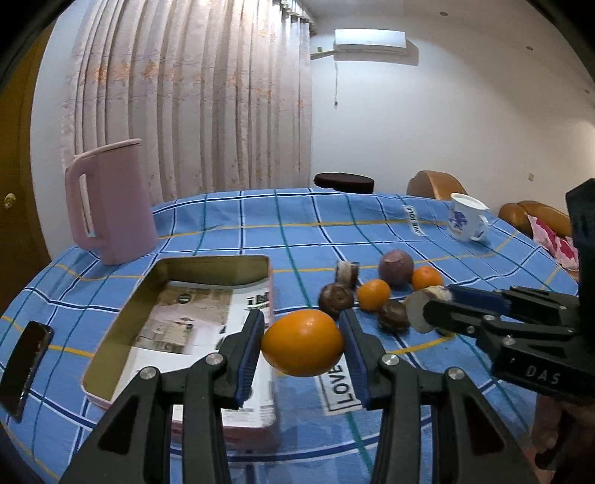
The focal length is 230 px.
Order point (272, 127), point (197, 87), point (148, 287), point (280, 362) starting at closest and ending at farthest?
point (280, 362) < point (148, 287) < point (197, 87) < point (272, 127)

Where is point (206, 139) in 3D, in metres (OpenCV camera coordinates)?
(-0.554, -0.702, 1.158)

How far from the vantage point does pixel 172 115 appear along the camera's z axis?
2.972 feet

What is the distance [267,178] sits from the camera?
1.867 m

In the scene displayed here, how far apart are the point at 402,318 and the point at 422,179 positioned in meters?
1.674

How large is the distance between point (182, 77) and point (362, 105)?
6.521 feet

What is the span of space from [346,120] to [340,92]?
1.186 feet

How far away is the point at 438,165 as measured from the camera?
208.6 centimetres

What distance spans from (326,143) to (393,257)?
8.400 feet

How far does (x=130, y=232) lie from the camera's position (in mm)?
322

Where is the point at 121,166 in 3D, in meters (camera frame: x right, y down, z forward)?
(-0.297, -0.149, 0.272)

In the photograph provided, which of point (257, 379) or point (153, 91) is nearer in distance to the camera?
point (257, 379)

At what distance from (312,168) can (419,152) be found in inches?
50.76

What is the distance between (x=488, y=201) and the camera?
1.976 m

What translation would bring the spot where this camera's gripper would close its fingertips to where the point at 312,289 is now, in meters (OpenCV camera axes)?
(0.016, 0.006, 0.153)

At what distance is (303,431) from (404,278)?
0.218 meters

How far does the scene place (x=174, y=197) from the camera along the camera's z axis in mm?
1083

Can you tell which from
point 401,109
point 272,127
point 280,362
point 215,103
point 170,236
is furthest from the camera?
point 401,109

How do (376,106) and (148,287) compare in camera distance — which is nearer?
(148,287)

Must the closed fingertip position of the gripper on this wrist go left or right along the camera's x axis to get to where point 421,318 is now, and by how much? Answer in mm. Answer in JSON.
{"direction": "right", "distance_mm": 88}

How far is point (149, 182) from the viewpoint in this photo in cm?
86.8

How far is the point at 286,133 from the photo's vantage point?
6.482ft

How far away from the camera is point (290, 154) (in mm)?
2127

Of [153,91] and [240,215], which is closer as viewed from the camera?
[240,215]

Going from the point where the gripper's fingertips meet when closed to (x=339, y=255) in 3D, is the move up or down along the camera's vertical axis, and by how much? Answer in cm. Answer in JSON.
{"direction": "up", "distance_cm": 3.6}

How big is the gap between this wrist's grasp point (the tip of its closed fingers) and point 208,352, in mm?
117

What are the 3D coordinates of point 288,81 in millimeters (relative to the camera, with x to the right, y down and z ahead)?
(-105, -1685, 1728)
